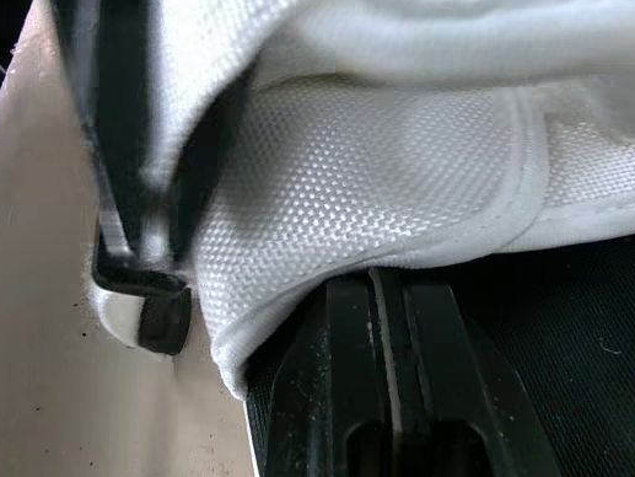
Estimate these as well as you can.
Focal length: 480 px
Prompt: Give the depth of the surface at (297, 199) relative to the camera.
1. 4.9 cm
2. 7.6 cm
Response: 2. 7.6 cm

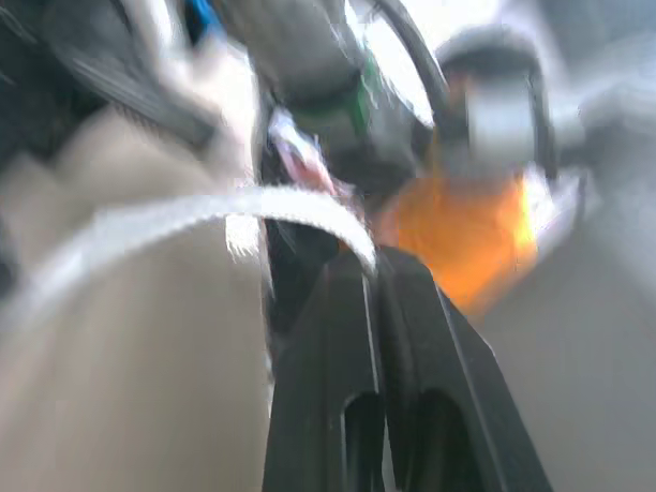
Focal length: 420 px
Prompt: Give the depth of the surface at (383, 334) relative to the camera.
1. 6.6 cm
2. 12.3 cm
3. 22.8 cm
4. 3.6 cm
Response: 1. 6.6 cm

